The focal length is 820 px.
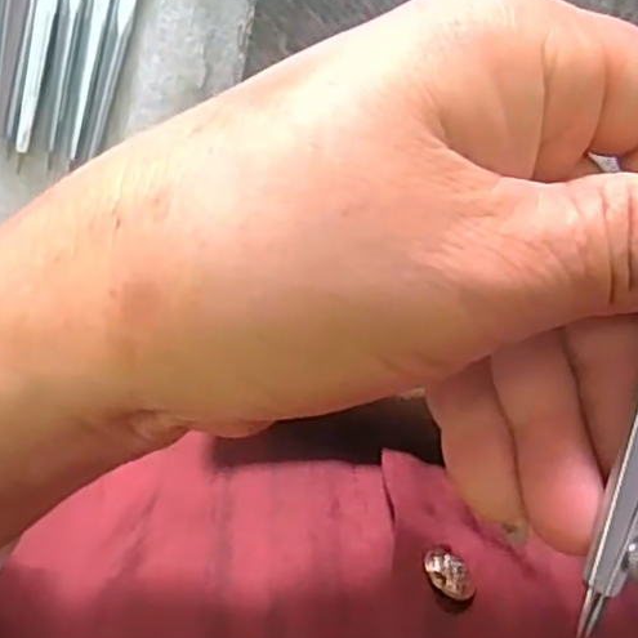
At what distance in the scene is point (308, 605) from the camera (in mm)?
200

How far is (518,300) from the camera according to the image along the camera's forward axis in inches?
4.48

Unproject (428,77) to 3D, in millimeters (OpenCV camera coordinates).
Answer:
(15, -33, 112)

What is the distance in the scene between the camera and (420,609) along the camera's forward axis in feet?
0.632

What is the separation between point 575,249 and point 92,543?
0.194m

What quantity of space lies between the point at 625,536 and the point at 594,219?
0.051 m

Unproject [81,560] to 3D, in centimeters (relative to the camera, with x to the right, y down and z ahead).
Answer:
(-7.0, 7.1, 25.2)

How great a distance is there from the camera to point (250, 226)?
4.24 inches

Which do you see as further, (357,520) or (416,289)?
(357,520)

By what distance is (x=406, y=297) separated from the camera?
109mm

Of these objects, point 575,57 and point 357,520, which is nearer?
point 575,57

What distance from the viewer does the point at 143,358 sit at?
0.364 feet

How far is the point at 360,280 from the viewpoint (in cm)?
10.8

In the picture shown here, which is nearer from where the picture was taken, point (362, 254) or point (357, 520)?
point (362, 254)

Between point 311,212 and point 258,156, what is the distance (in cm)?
1.1

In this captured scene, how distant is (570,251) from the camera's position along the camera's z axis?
116 millimetres

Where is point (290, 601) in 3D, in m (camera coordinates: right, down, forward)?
(-0.006, 0.068, 0.201)

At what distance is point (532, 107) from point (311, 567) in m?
0.135

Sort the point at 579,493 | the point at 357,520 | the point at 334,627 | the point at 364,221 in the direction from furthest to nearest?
the point at 357,520
the point at 334,627
the point at 579,493
the point at 364,221

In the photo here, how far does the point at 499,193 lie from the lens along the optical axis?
11.5cm

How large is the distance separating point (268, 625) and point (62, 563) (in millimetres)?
86

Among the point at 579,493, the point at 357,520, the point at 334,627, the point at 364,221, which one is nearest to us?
the point at 364,221

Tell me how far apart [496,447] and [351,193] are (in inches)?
2.32
